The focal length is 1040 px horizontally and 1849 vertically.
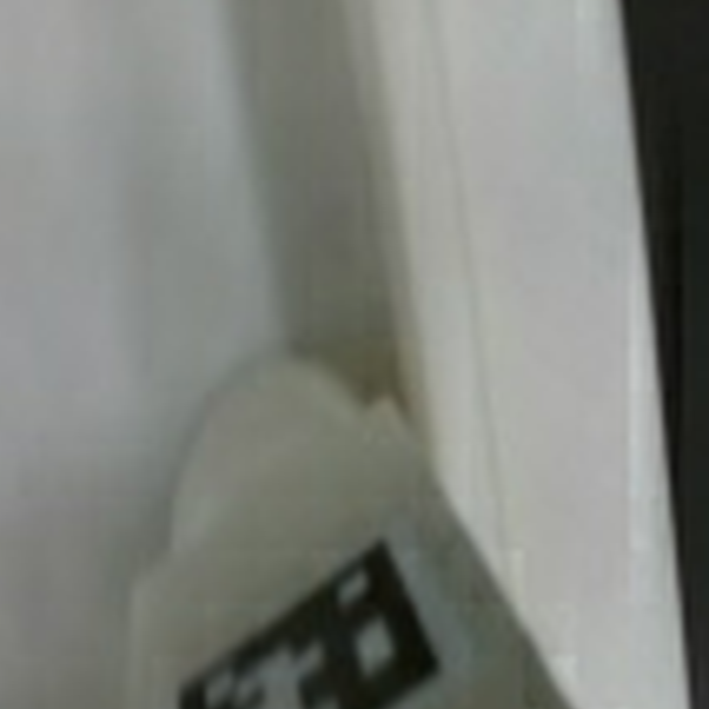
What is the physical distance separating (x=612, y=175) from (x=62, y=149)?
2.70 inches

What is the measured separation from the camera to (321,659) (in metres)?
0.084

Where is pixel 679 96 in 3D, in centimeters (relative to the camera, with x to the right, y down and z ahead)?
(4.6, -2.0, 15.1)

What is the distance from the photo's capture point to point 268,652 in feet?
0.292

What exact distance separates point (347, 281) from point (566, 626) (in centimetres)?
4.0

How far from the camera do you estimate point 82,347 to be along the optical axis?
13.9 centimetres

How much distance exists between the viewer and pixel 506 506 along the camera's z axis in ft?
0.404

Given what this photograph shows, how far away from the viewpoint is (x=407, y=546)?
0.091m

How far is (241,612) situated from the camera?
9.7 centimetres

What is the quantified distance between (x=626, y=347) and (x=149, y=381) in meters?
0.062

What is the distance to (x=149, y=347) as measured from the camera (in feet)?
0.459

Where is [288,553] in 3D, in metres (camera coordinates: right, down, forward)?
(-0.006, 0.011, 0.101)

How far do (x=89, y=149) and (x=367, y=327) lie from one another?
0.039 m

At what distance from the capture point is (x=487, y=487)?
122mm

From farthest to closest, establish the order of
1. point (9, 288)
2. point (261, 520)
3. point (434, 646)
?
1. point (9, 288)
2. point (261, 520)
3. point (434, 646)

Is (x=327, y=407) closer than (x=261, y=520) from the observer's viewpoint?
No

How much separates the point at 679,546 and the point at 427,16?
70 millimetres

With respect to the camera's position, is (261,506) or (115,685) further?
(115,685)

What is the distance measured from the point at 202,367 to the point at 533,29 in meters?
0.051

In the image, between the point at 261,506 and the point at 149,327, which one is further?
the point at 149,327

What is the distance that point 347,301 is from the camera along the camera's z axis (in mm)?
143

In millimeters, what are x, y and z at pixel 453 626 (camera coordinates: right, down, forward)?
(7, 12, 78)

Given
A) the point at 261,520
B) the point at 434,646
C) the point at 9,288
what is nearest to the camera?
the point at 434,646
